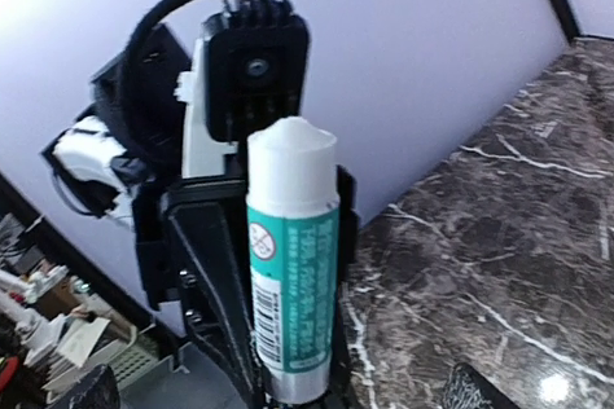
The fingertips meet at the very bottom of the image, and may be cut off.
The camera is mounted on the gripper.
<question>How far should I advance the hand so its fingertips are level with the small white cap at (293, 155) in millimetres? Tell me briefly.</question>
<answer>30 mm more.</answer>
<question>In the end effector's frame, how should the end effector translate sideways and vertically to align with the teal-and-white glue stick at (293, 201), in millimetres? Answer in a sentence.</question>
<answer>To line the gripper up with the teal-and-white glue stick at (293, 201) in its own frame, it should move 3 mm to the right and 36 mm up.</answer>
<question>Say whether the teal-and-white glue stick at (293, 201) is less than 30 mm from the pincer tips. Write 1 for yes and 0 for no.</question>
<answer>0</answer>
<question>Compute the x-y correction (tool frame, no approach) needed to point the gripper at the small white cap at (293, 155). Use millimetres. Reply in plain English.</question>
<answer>3 mm to the right and 46 mm up to line up with the small white cap at (293, 155).</answer>
